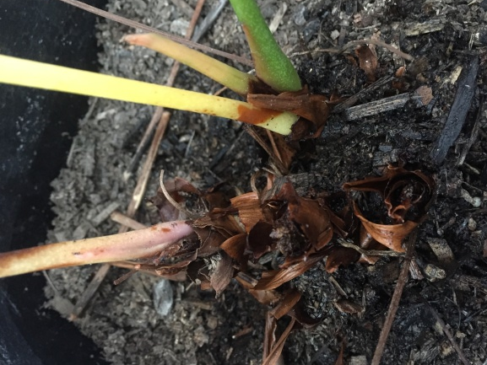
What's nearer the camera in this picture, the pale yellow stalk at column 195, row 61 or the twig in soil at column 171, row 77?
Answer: pale yellow stalk
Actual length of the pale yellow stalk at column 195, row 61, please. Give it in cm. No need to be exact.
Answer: 4
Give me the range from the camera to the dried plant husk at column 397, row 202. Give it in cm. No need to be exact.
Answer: 22
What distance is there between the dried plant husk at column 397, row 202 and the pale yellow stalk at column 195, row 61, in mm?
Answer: 75
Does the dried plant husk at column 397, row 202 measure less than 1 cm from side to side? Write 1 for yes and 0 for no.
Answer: 0
